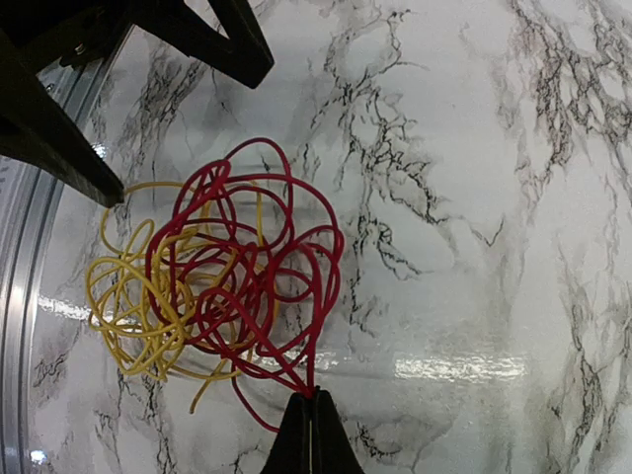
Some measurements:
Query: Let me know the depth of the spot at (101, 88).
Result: The depth is 0.216 m.
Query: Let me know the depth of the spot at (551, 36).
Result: The depth is 0.161 m.
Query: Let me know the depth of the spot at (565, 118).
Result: The depth is 0.144 m.
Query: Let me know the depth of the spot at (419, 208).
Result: The depth is 0.145 m.
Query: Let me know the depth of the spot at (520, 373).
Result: The depth is 0.116 m.
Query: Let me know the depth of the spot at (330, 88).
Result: The depth is 0.172 m.
